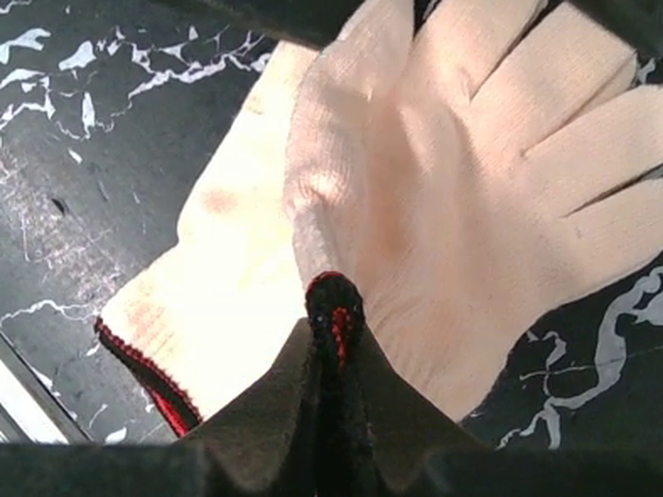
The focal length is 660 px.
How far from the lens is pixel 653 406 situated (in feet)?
0.81

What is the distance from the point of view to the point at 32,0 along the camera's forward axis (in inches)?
9.50

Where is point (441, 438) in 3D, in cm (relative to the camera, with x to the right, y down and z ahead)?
(1.4, 2.3, 8.1)

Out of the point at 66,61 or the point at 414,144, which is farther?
the point at 66,61

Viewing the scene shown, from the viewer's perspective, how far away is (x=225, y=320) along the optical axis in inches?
9.26

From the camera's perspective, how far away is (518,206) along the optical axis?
23.0cm

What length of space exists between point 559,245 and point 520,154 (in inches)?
1.37

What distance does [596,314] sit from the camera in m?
0.24

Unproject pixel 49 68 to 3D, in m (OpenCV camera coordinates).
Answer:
(-0.103, -0.066, 0.243)

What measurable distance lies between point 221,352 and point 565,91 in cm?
15.2

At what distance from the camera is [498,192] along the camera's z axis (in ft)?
0.75

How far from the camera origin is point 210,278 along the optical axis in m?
0.23

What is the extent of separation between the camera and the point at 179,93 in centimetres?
24.3

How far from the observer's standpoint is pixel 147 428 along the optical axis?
0.25m

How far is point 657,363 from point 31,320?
236 mm

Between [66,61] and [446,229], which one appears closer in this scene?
[446,229]

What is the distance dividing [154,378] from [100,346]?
0.086 feet

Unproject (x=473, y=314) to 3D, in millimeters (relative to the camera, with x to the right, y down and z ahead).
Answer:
(48, 22, 222)

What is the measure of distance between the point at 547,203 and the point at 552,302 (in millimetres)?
36

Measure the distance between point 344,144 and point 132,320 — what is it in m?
0.11
